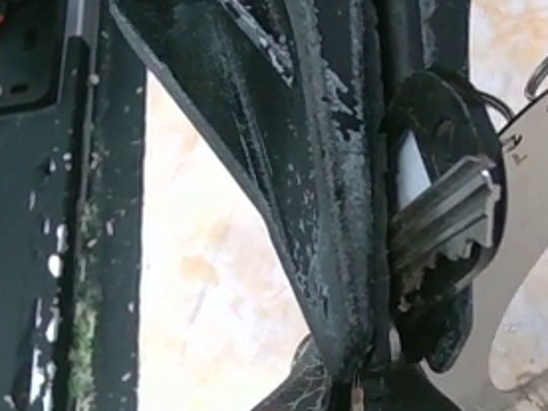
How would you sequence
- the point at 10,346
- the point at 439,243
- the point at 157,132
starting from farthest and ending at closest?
the point at 157,132 > the point at 10,346 > the point at 439,243

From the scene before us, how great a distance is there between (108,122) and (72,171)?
0.04 meters

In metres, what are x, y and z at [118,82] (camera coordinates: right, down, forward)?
(-0.089, -0.071, 0.471)

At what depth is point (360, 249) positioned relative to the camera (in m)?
0.09

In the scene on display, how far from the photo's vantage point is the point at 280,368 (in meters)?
0.36

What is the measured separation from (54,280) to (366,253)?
34.5 centimetres

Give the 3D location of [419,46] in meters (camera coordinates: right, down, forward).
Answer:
(0.016, -0.018, 0.085)

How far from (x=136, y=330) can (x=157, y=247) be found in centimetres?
4.3

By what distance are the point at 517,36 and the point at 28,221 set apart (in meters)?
0.28

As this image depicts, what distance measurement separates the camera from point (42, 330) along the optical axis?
397 mm

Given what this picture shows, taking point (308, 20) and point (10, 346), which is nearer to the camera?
point (308, 20)

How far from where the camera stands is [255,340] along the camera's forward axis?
0.37 metres

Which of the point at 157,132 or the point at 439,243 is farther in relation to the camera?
the point at 157,132

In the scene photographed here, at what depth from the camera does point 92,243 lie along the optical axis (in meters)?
0.43

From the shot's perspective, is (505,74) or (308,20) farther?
(505,74)

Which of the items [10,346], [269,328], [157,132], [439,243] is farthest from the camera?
[157,132]

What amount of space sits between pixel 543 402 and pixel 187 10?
25.8 cm

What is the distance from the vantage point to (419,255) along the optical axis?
0.276ft

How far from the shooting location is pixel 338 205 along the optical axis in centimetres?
8.6

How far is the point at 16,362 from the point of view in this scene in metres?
0.39

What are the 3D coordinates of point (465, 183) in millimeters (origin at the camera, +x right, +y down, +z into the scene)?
(18, -2, 71)

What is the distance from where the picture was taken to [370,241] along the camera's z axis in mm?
86

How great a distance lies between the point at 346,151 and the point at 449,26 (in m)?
0.02
